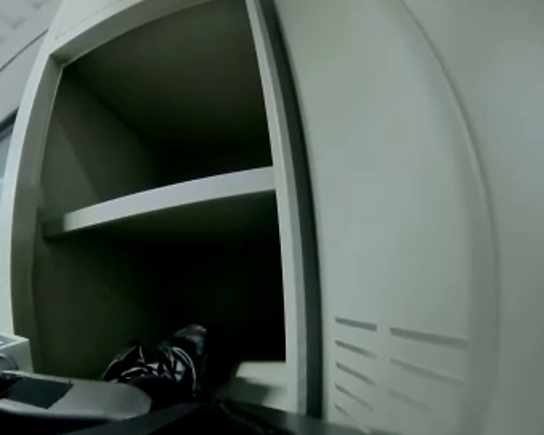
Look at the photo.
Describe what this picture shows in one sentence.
A pale metal cabinet or locker stands with its shelved compartment in view, with a shiny black item at the bottom and part of the gripper at the lower edge.
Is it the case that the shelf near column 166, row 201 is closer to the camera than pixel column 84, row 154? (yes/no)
Yes
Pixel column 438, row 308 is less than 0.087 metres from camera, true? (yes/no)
Yes
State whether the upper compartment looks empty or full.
The upper compartment looks empty.
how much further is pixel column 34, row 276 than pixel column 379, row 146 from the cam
0.081 metres
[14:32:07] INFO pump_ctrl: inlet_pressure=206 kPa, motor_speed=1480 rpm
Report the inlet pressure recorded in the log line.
206 kPa
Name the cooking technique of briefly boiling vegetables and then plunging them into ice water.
Blanching
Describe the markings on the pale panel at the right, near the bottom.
It has rows of horizontal slots, like vents.
